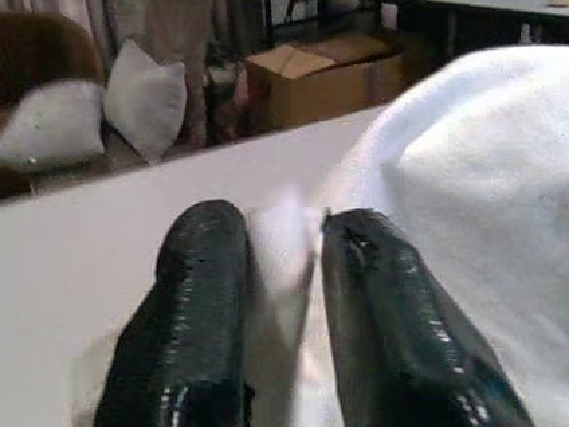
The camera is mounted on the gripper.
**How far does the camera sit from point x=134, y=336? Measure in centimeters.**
6.4 cm

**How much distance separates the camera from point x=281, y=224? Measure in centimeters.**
9.6 cm

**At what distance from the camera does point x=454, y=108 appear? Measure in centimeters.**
12.5 cm

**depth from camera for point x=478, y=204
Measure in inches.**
4.4 in

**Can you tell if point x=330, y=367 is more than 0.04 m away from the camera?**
yes

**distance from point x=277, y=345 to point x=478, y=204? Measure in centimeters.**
5.0 cm

